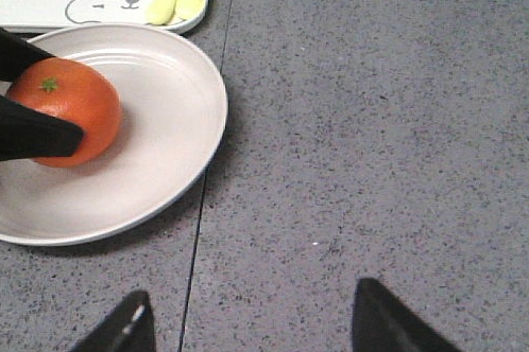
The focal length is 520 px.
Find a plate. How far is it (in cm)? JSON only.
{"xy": [19, 200], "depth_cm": 34.2}
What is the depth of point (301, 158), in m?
0.344
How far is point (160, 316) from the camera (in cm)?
28.4
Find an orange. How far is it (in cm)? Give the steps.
Pixel: (66, 89)
Edge pixels: (46, 59), (90, 159)
Size in pixels = √((90 - 46)² + (159 - 59)²) = 109 px
True size ≈ 7.1 cm
Depth = focal length · true size / size in pixels = 520 · 7.1 / 109 = 33.9 cm
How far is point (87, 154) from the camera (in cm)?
33.5
